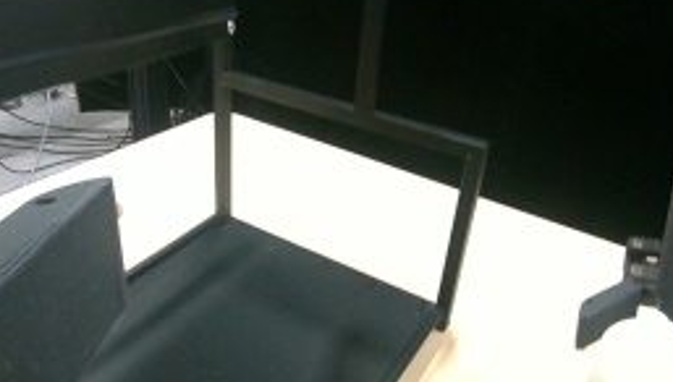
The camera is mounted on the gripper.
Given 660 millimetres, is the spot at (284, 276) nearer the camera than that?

Yes

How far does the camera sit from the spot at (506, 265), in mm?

461 millimetres

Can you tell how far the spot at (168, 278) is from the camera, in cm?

38.2 centimetres

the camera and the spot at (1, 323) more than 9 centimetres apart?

No

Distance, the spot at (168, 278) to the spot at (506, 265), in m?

0.260 metres

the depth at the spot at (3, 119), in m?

2.037 metres

